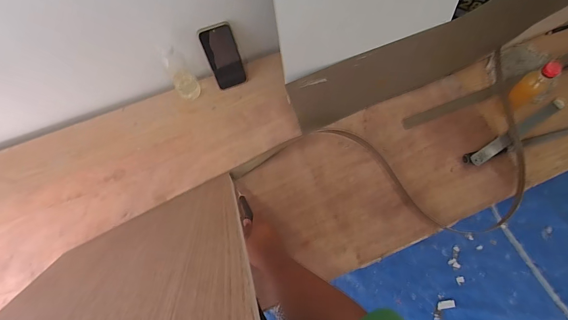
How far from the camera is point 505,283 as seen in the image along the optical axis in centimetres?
115.6

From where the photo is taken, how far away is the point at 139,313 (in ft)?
0.964

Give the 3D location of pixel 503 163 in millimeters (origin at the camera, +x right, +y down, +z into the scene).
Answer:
(525, 9, 726)

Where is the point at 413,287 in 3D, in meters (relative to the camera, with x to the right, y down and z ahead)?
(0.503, 0.490, 1.198)

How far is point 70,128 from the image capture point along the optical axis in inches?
32.85

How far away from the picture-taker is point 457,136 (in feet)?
2.516

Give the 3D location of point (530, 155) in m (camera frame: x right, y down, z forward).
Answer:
(0.590, -0.011, 0.724)

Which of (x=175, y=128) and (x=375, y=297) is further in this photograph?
(x=375, y=297)

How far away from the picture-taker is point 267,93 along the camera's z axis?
0.827m

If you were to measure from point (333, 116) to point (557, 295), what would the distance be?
3.557 feet

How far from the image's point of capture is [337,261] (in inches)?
26.92

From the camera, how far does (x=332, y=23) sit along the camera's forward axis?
2.164ft

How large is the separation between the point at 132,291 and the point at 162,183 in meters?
0.440

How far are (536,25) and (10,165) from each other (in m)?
1.426

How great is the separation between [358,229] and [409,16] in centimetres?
49.6

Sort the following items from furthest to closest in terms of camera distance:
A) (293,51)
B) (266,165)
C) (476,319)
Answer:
(476,319) → (266,165) → (293,51)

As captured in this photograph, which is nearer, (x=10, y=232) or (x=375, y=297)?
(x=10, y=232)

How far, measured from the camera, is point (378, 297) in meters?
1.165

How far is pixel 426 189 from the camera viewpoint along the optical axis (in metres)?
0.718

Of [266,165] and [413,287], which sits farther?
[413,287]

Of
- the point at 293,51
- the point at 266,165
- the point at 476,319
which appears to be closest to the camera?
the point at 293,51

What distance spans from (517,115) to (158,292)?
2.758ft

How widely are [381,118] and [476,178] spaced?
10.25 inches
